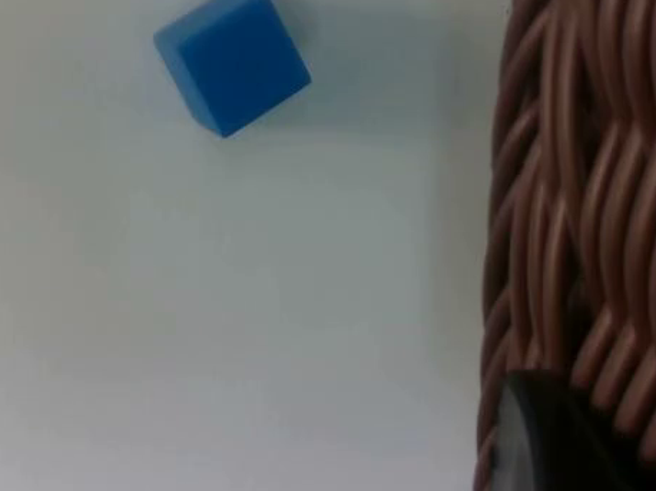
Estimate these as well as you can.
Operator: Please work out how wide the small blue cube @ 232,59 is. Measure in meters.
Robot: About 0.037 meters across.
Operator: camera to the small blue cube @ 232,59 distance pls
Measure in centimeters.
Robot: Roughly 23.7 centimeters.
